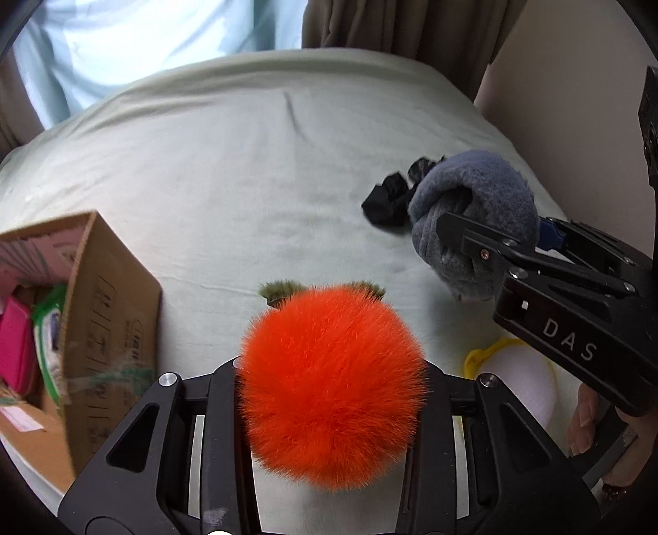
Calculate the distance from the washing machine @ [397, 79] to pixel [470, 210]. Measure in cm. No washing machine in view.
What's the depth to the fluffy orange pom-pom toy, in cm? 4.9 centimetres.
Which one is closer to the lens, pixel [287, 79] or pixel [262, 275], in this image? Pixel [262, 275].
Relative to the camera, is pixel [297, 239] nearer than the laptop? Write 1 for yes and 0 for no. Not in frame.
